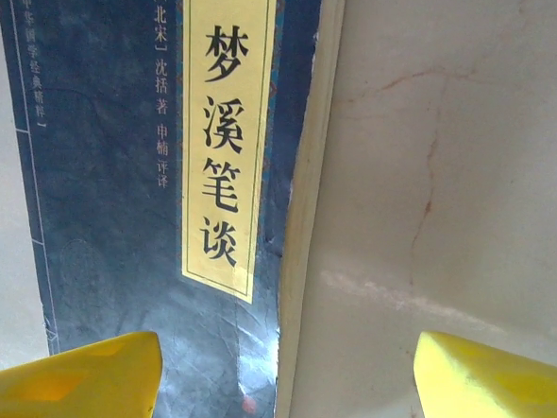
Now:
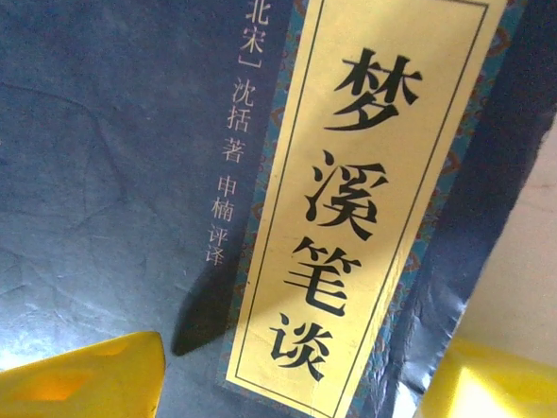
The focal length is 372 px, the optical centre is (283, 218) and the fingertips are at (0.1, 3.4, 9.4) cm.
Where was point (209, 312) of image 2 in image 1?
[165, 222]
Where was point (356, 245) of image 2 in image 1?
[235, 158]
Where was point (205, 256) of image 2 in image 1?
[157, 182]
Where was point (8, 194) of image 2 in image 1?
[53, 159]
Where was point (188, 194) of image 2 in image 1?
[143, 141]
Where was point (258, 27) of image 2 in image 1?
[161, 25]
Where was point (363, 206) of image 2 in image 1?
[234, 129]
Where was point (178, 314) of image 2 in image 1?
[149, 227]
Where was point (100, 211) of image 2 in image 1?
[100, 161]
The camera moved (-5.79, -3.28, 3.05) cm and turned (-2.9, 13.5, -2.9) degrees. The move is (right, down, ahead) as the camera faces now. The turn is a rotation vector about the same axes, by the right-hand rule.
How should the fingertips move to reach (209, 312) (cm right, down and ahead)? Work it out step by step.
In image 1: (165, 222)
Lens distortion: small
Without the rotation = (165, 222) rotated by (2.9, -13.5, 2.9) degrees = (59, 193)
Shift in x = 59 - 209 = -150 px
Pixels from centre = 59 - 283 = -224 px
Depth = (focal length * move right - pixels from centre * move ahead) / shift = (372 * (-5.79) - (-224) * 3.05) / (-150) = (-2153.88 - (-683.2)) / (-150) = -1470.68 / (-150) = 9.8 cm
Right of the camera = (x - centre x) * depth / focal length = (209 - 283) * 9.8 / 372 = -1.9 cm
Down from the camera = (y - centre y) * depth / focal length = (312 - 218) * 9.8 / 372 = 2.5 cm
From the fingertips = (right, down, depth) - fingertips = (-1.9, 2.5, 9.8) - (0.1, 3.4, 9.4) = (-2.0, -0.9, 0.4) cm
Between the fingers? maybe
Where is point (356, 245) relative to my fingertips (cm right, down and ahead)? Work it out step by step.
In image 1: (235, 158)
Lens distortion: small
Without the rotation = (235, 158) rotated by (2.9, -13.5, 2.9) degrees = (144, 129)
Shift in x = 144 - 356 = -212 px
Pixels from centre = 144 - 283 = -139 px
Depth = (focal length * move right - pixels from centre * move ahead) / shift = (372 * (-5.79) - (-139) * 3.05) / (-212) = (-2153.88 - (-423.95)) / (-212) = -1729.93 / (-212) = 8.2 cm
Right of the camera = (x - centre x) * depth / focal length = (356 - 283) * 8.2 / 372 = 1.6 cm
Down from the camera = (y - centre y) * depth / focal length = (245 - 218) * 8.2 / 372 = 0.6 cm
From the fingertips = (right, down, depth) - fingertips = (1.6, 0.6, 8.2) - (0.1, 3.4, 9.4) = (1.5, -2.8, -1.2) cm
Between the fingers? no
